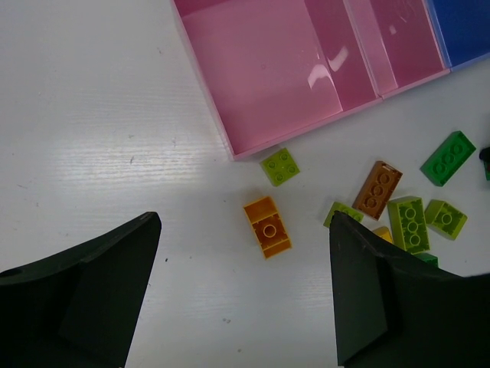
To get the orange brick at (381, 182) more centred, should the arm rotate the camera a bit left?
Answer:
no
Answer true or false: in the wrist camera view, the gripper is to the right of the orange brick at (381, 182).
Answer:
false
